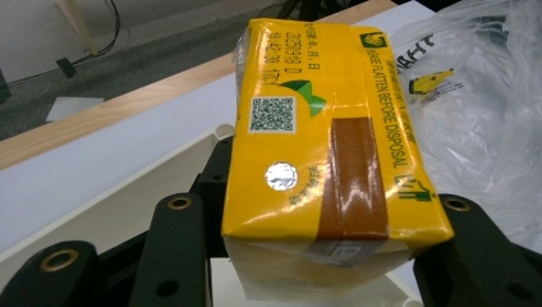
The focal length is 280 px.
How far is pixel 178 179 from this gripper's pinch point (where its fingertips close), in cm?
13.7

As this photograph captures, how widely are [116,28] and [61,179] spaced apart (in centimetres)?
148.8

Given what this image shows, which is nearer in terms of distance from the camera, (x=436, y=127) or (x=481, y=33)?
(x=436, y=127)

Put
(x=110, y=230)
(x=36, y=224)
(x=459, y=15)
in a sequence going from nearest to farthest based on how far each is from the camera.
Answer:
(x=110, y=230) < (x=36, y=224) < (x=459, y=15)

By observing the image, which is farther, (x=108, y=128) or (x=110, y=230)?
(x=108, y=128)

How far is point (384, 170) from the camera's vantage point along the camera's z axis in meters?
0.067

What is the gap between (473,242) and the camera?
0.061 metres

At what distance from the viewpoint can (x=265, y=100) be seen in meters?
0.077

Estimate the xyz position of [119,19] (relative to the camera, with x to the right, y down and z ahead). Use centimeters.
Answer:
(-82.2, -72.6, 149.2)

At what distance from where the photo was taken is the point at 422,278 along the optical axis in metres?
0.071

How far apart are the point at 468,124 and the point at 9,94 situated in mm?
1592

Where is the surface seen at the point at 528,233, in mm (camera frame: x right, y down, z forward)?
(268, 83, 287)

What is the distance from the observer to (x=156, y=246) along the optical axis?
0.198 feet

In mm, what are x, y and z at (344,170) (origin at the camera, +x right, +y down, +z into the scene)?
(18, 4, 67)

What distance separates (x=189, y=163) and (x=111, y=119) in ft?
0.592

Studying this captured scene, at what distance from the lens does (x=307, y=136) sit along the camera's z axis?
0.072m

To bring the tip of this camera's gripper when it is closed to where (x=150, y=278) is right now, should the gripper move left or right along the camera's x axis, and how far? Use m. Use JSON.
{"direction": "left", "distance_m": 0.033}

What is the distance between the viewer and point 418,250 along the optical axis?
6.4cm

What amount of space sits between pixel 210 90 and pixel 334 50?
0.288 metres

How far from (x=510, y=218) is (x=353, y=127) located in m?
0.332

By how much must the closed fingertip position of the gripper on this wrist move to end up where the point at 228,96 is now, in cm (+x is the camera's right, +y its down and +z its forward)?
(-6.4, -7.4, 24.0)

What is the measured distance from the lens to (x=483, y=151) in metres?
0.343

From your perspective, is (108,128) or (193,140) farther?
(108,128)

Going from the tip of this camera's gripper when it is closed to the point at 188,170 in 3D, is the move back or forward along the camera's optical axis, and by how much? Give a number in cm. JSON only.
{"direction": "forward", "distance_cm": 11.1}

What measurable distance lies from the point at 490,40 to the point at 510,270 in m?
0.496

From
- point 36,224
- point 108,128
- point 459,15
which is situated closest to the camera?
point 36,224

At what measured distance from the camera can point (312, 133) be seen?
0.237 ft
